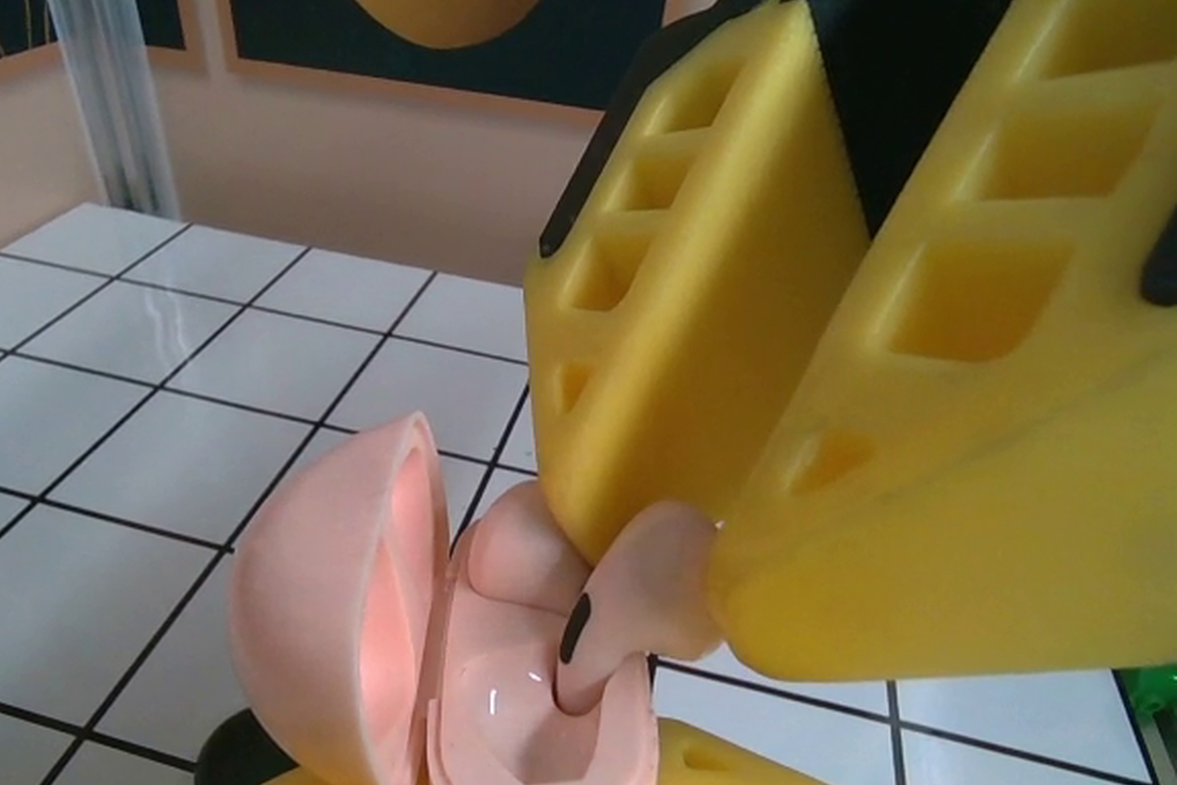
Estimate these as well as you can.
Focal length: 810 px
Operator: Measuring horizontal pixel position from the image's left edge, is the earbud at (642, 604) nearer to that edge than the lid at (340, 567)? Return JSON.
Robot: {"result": "no"}
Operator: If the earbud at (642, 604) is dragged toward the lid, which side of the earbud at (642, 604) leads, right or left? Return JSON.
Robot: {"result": "left"}
